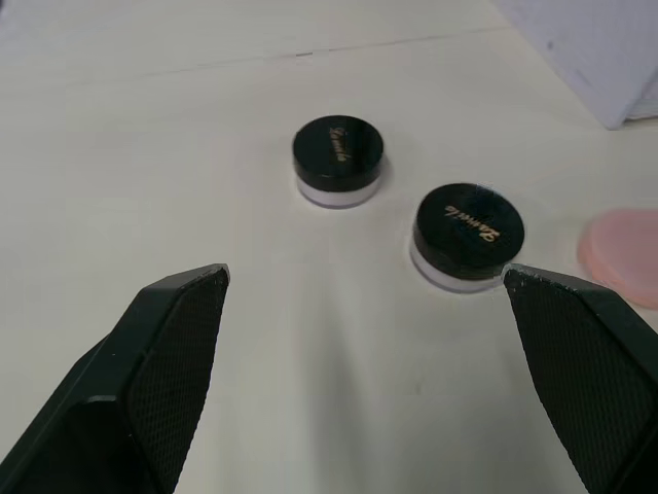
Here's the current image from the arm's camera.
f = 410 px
> Find the distance between the point at (181, 371) and the point at (617, 18).
A: 20 cm
B: 31 cm
B: 31 cm
> How far away does the point at (394, 285) sit from the point where this was shot?
A: 52 cm
B: 32 cm
C: 20 cm
D: 12 cm
C: 20 cm
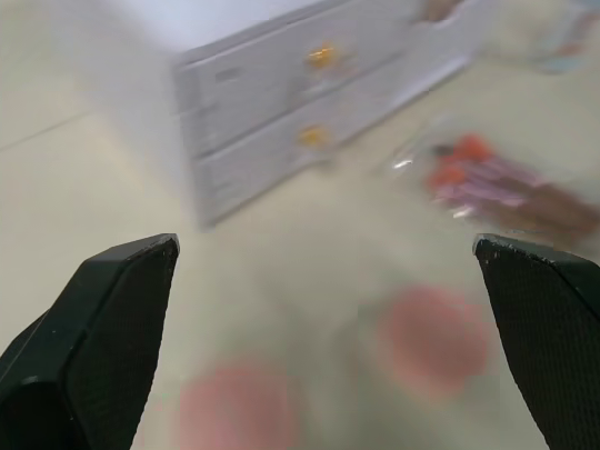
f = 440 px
> Find the distance between the point at (432, 379) and the point at (209, 21).
A: 39 cm
B: 19 cm
B: 19 cm
> How far away does the point at (265, 32) sit from the point where this was shot?
A: 19 cm
B: 36 cm
A: 19 cm
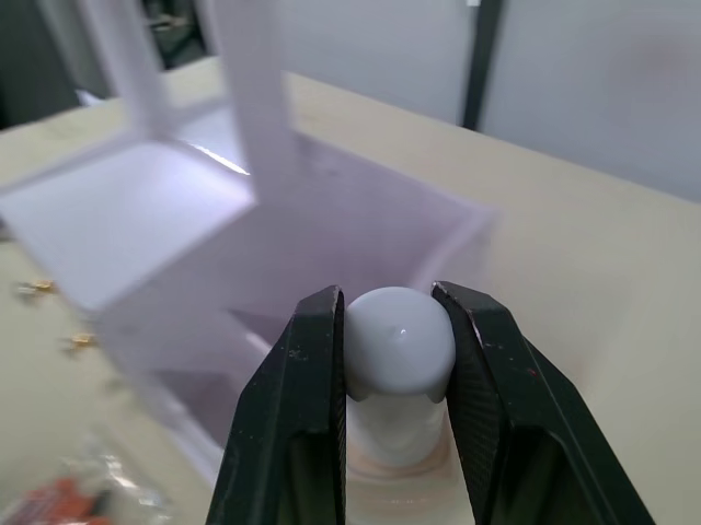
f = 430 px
> Find the distance between the point at (39, 493) and the point at (493, 366).
A: 120 cm
B: 238 cm
C: 61 cm
D: 31 cm
D: 31 cm
> How far away does the point at (172, 241) sit from the point where this was shot?
A: 6 cm
B: 10 cm
C: 24 cm
D: 15 cm
C: 24 cm
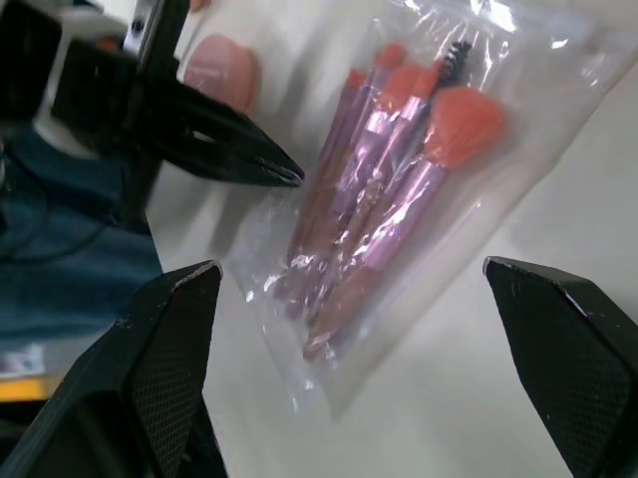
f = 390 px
> Find the distance between the point at (598, 410) and the point at (420, 267).
A: 2 cm
B: 4 cm
C: 7 cm
C: 7 cm
> How far away does the point at (202, 47) sit from the point where this was shot?
A: 23 cm
B: 13 cm
A: 23 cm
